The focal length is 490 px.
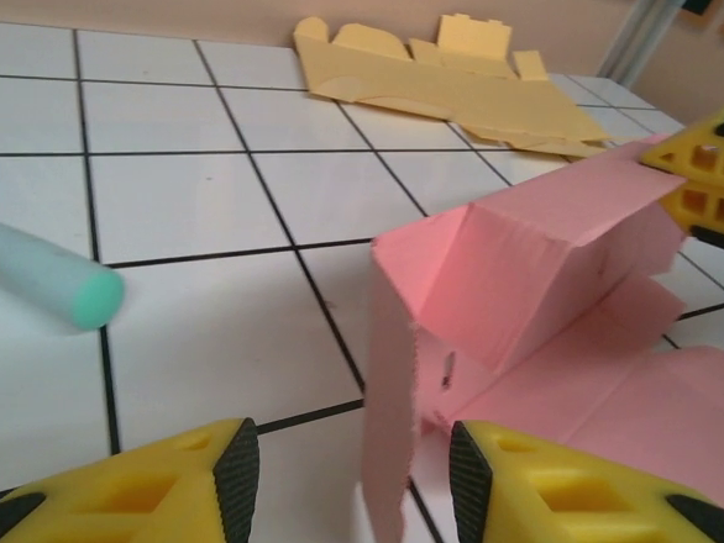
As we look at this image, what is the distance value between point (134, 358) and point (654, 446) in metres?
0.23

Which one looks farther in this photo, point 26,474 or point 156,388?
point 156,388

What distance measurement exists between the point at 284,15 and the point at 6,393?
464mm

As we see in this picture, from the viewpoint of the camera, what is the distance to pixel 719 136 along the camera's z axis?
0.19 m

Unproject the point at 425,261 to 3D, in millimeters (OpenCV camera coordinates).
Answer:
(20, -3, 158)

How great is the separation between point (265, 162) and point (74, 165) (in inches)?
4.50

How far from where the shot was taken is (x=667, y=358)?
27.7 centimetres

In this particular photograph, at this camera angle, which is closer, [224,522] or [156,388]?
[224,522]

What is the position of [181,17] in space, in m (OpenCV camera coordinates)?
(-0.177, -0.249, 0.467)

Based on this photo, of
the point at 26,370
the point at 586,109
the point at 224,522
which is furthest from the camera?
the point at 586,109

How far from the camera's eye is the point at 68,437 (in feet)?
0.55

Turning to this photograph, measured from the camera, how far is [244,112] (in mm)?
371

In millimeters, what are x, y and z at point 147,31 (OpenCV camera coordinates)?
(-208, -233, 460)

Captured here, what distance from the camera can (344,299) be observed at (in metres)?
0.25

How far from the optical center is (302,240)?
0.28 m

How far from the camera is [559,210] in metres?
0.16

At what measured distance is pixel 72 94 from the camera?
0.33m

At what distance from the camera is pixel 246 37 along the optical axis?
19.89 inches

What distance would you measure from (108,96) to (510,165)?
1.047ft

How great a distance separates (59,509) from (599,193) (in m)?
0.18

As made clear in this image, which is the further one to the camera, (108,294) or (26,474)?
(108,294)

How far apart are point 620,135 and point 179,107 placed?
1.542ft

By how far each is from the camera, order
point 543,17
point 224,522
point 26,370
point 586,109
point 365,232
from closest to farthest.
point 224,522, point 26,370, point 365,232, point 586,109, point 543,17
